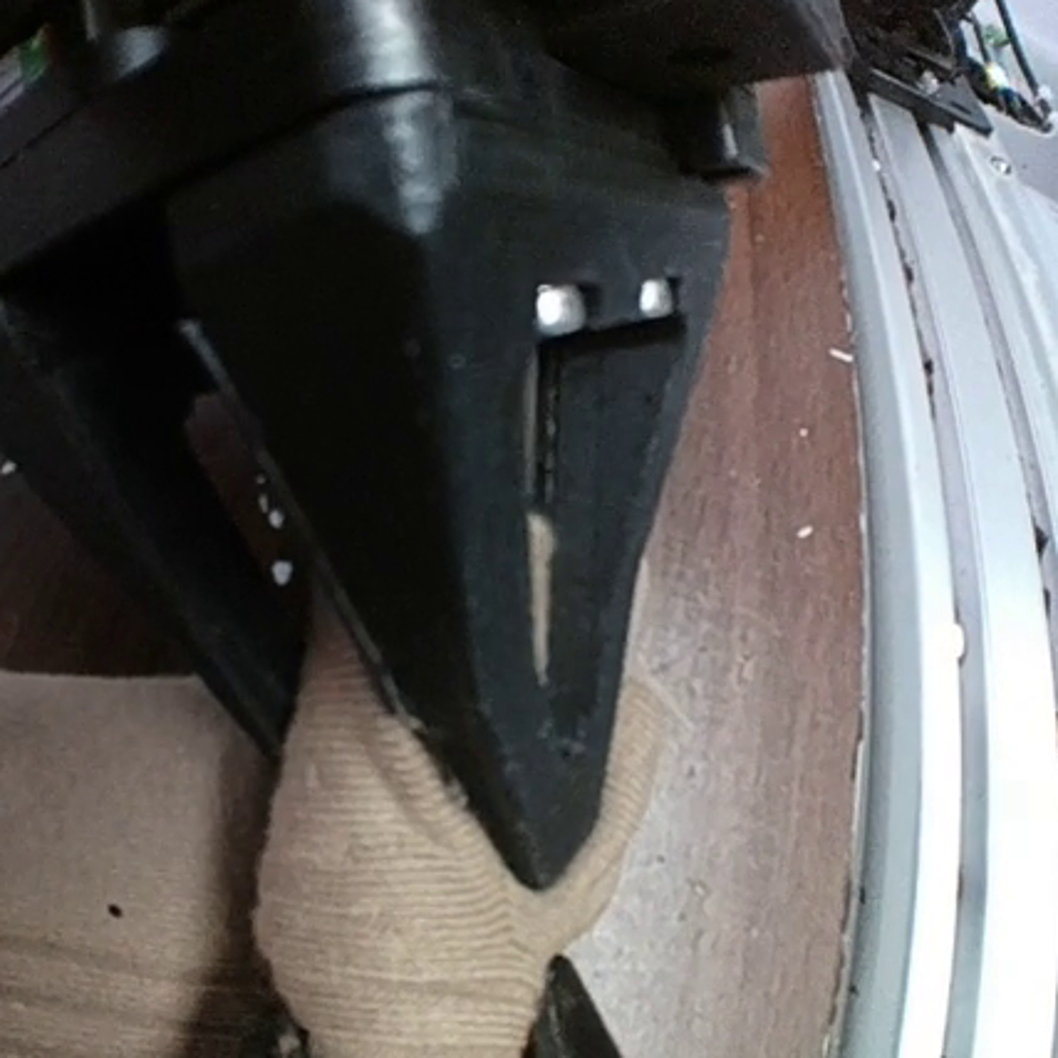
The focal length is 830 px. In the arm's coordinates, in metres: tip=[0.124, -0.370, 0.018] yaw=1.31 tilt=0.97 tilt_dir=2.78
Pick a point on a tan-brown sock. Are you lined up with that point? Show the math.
Tan-brown sock: at (407, 950)
Spot straight below the gripper: (424, 992)
Offset right in the picture ≈ -0.004 m
Offset up in the picture ≈ 0.004 m
Picture right, in the arm's axes = (cos(yaw), sin(yaw)) = (cos(1.31), sin(1.31)) = (0.258, 0.966)
Picture up, in the arm's axes = (-sin(yaw), cos(yaw)) = (-0.966, 0.258)
Move = offset right * picture right + offset up * picture up = -0.004 * (0.258, 0.966) + 0.004 * (-0.966, 0.258) = (-0.005, -0.003) m
Target = tip + move = (0.124, -0.370) + (-0.005, -0.003) = (0.119, -0.373) m
Length of the move = sqrt((-0.005)^2 + (-0.003)^2) = 0.006 m
Lined up (within 0.02 m)? 0.006 < 0.02, so yes
